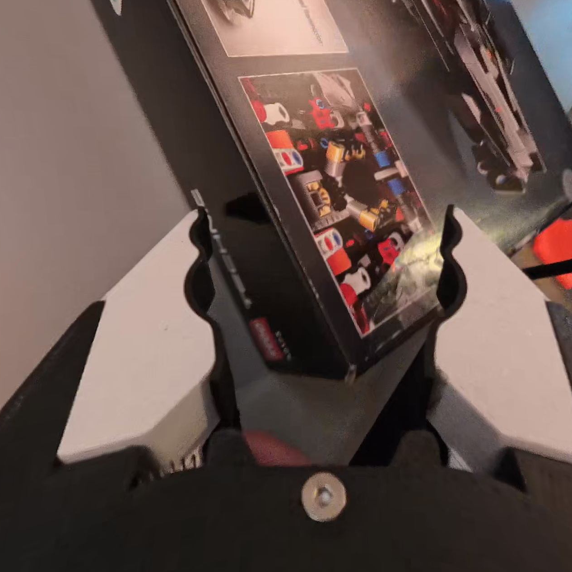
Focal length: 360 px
Query: The point at (538, 125) is further than the black Lego box located at (338, 92) by how much (centimetres)?
Result: 6.9 centimetres
Query: Please report the distance between the lens and the point at (54, 495). I need it in centimetres.
Result: 6.1 centimetres
Query: Which of these two is further from the camera: the point at (325, 113), the point at (381, 366)?
Result: the point at (381, 366)
Query: How far away from the viewer does the point at (304, 306) sit (centimetres)?
Result: 12.7 centimetres
Query: is the point at (425, 70) further away than 35 centimetres from cam
(Y/N)
Result: N
